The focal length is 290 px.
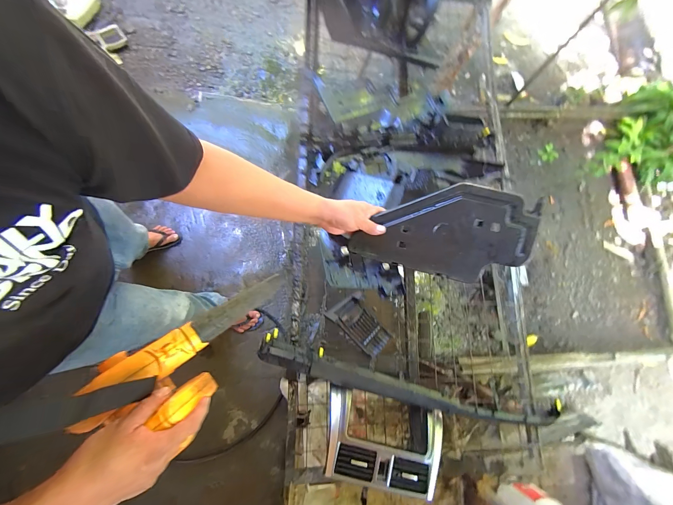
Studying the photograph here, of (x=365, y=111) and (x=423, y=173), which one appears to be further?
(x=365, y=111)

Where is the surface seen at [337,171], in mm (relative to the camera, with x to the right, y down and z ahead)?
(2, -245, 872)

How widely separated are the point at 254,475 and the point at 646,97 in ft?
8.919

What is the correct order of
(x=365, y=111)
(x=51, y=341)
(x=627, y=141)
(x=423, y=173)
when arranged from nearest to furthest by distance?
1. (x=51, y=341)
2. (x=423, y=173)
3. (x=365, y=111)
4. (x=627, y=141)

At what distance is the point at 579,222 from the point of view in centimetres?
172.3

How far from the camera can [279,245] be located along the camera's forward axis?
1461 mm

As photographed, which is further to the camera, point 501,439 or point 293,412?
point 501,439

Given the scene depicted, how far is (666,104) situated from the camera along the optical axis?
1528 mm

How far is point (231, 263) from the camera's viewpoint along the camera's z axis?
4.657 feet

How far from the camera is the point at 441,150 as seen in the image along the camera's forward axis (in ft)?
2.818

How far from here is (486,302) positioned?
160.7 cm

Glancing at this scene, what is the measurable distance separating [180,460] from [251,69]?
217.2 centimetres

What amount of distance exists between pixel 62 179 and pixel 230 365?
4.089 ft

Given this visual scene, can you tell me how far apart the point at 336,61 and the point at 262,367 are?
126.7 centimetres

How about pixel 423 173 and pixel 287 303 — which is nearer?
pixel 423 173

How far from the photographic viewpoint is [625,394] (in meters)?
1.498

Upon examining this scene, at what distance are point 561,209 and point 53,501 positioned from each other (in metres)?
2.245

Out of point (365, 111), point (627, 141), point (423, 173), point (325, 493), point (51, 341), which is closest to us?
point (51, 341)

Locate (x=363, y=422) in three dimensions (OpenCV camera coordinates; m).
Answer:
(0.096, 0.615, 1.044)

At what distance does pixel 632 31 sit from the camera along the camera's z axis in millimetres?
1755

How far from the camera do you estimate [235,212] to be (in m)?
0.493

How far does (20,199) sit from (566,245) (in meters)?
2.172

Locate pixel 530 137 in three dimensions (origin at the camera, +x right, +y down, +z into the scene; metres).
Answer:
(1.241, -0.732, 1.841)
